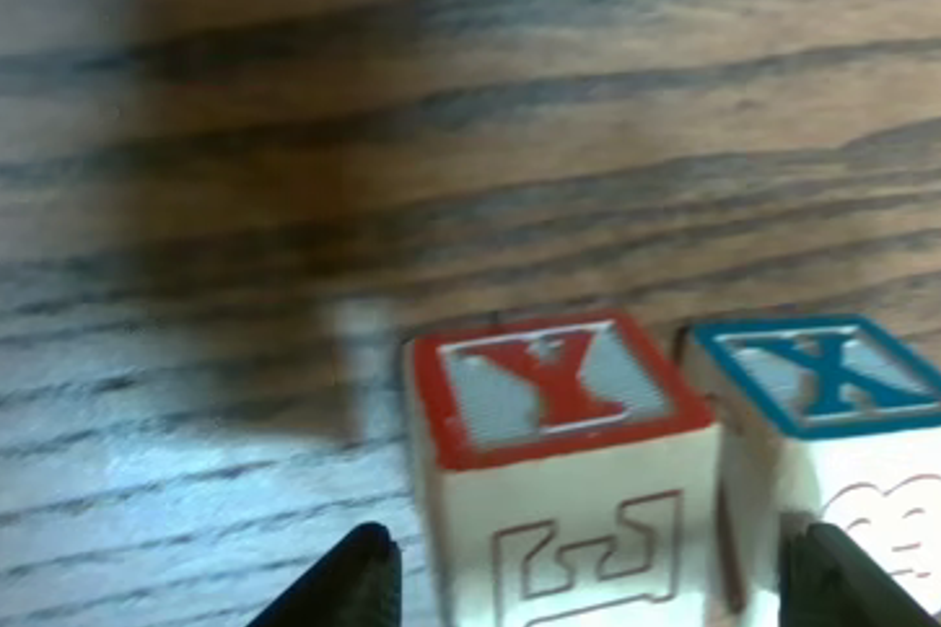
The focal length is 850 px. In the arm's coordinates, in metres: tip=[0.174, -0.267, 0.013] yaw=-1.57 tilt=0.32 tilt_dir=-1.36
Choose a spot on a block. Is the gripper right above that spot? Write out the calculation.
Block: pixel (561, 423)
Spot straight below the gripper: (575, 572)
Gap right in the image ≈ -0.001 m
Gap up in the image ≈ 0.020 m
Image right, in the arm's axes = (cos(yaw), sin(yaw)) = (cos(-1.57), sin(-1.57)) = (0.001, -1.000)
Image up, in the arm's axes = (-sin(yaw), cos(yaw)) = (1.000, 0.001)
Move = gap right × image right + gap up × image up = -0.001 × (0.001, -1.000) + 0.020 × (1.000, 0.001) = (0.020, 0.001) m
Target = tip + move = (0.174, -0.267) + (0.020, 0.001) = (0.194, -0.266) m
Length of the move = √(0.020² + 0.001²) = 0.02002 m
Lined up (within 0.02 m)? 0.02002 ≥ 0.02, so no
